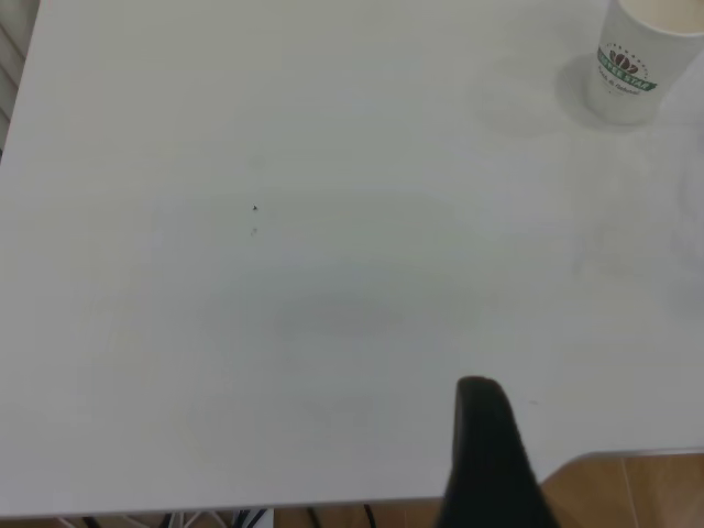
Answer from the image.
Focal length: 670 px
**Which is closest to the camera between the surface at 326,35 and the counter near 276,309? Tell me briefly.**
That would be the counter near 276,309.

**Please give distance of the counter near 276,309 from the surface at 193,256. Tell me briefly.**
Roughly 8.2 cm.

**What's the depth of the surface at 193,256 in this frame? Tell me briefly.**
Looks like 53.6 cm.

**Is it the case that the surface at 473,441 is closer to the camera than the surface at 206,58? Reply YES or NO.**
YES

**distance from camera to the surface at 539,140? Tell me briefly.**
Maybe 58.4 cm.

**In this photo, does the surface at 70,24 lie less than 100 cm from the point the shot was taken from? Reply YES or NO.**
YES

